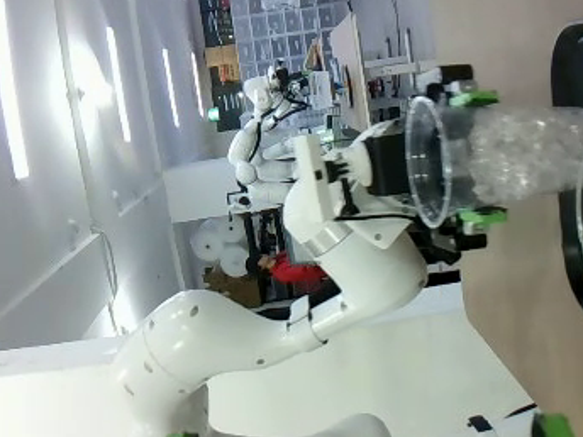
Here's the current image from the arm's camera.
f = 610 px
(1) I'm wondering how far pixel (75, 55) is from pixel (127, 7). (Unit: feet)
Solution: 5.1 ft
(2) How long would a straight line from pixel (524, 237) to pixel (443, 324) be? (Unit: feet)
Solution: 4.0 ft
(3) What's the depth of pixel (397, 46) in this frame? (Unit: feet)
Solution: 15.3 ft
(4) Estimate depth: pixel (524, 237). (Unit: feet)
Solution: 2.3 ft
